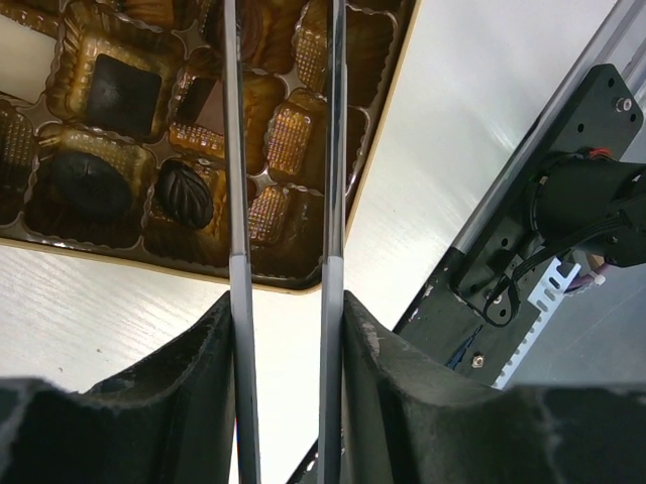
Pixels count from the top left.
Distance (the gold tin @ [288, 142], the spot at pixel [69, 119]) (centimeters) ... 9.7
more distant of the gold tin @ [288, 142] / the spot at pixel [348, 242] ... spot at pixel [348, 242]
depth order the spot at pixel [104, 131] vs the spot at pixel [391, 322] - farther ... spot at pixel [391, 322]
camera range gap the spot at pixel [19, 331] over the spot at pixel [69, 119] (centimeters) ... 4.1
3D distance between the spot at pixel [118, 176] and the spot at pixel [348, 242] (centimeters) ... 14.4
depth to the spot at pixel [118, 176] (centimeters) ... 18.0
